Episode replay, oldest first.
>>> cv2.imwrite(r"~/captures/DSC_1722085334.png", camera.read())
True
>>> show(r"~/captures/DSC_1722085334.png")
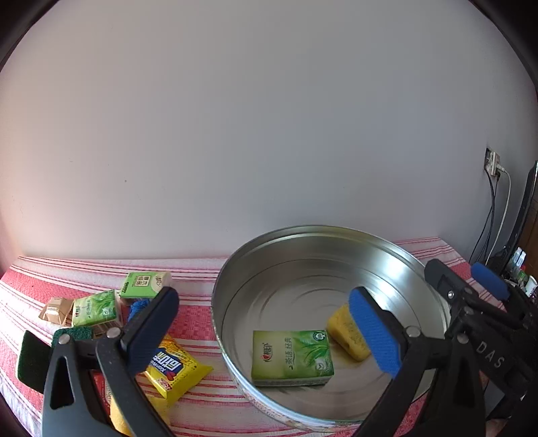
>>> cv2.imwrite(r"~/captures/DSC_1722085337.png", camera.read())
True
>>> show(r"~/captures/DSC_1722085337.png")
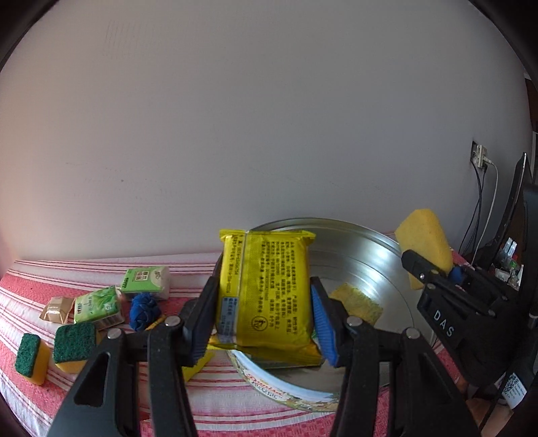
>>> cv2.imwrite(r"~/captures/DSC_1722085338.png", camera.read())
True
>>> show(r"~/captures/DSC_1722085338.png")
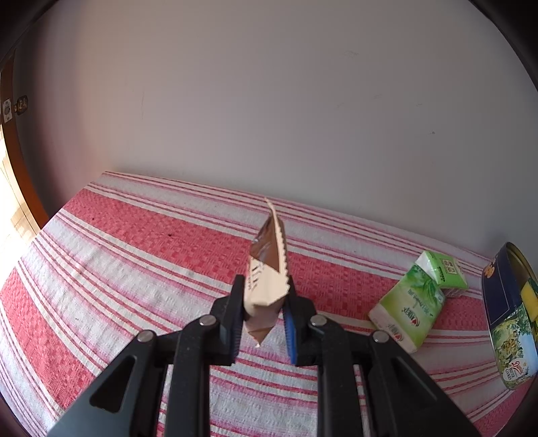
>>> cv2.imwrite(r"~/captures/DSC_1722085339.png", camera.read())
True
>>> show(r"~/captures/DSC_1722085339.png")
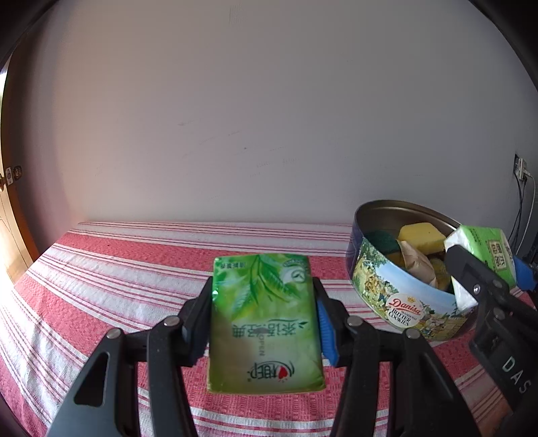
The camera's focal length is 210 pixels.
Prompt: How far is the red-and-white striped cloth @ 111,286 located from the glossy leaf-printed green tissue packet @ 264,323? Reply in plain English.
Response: roughly 14.3 inches

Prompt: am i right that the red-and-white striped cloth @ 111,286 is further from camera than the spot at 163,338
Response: yes

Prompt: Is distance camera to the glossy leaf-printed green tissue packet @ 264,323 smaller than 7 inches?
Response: yes

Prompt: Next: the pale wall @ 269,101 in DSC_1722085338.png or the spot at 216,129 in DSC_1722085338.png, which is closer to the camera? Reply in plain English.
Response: The nearer one is the pale wall @ 269,101 in DSC_1722085338.png.

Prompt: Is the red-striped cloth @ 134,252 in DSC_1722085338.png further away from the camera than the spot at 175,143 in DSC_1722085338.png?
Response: no

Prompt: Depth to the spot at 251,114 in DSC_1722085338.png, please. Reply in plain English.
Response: Depth: 7.9 inches.

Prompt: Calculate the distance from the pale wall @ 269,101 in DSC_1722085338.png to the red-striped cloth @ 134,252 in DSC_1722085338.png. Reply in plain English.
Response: Straight line: 8.0 inches.

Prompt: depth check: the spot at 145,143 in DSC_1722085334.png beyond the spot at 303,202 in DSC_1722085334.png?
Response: no

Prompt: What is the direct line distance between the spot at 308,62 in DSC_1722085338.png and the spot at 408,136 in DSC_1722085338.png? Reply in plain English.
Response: approx 5.3 inches

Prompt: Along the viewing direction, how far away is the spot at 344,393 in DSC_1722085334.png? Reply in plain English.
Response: Approximately 5.6 inches.

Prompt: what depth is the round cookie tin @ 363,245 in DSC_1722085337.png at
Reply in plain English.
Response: 12.5 inches.

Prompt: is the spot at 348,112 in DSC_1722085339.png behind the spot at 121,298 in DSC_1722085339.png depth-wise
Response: yes

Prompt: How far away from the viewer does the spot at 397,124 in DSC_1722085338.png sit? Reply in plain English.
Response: Depth: 6.6 inches.

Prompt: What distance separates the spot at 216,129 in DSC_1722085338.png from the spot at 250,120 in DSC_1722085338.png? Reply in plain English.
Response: Around 1.8 inches, point to point.

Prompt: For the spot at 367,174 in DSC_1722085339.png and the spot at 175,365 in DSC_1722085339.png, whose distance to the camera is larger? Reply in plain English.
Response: The spot at 367,174 in DSC_1722085339.png, by depth.

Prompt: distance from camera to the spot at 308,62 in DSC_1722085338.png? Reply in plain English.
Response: It's 6.0 inches away.

